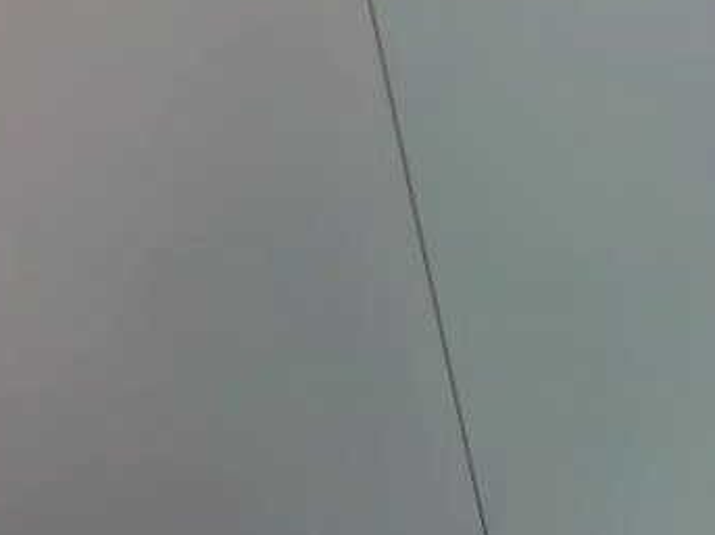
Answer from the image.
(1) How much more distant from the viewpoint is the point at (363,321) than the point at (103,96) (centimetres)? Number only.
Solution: 7.8
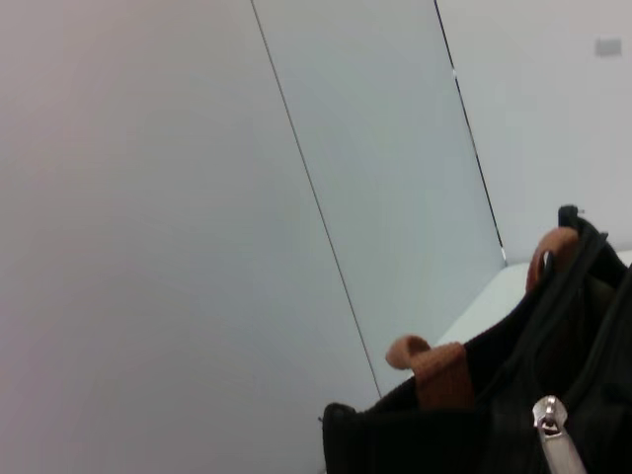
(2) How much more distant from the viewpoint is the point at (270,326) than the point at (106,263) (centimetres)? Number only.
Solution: 10.6
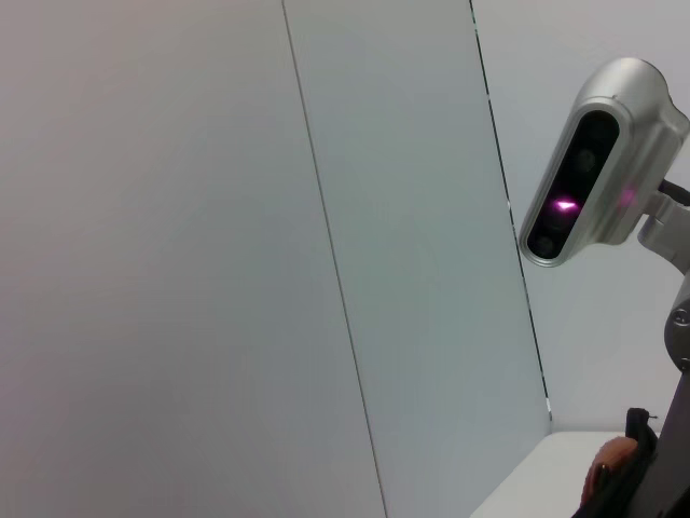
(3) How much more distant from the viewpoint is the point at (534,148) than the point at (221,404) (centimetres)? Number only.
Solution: 38.1
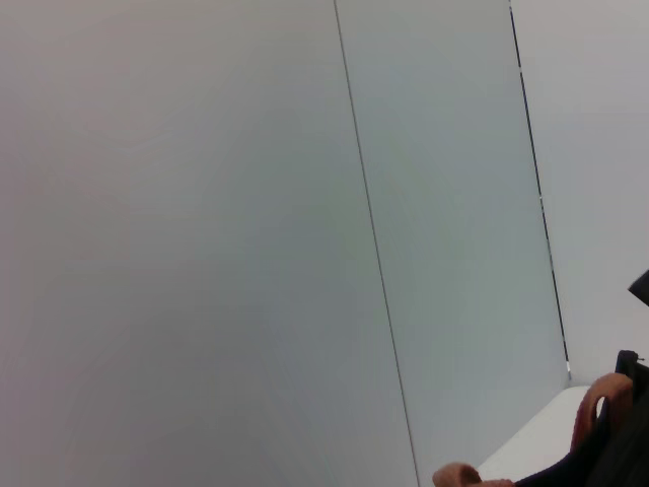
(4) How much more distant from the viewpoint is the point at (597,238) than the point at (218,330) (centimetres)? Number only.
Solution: 40.3
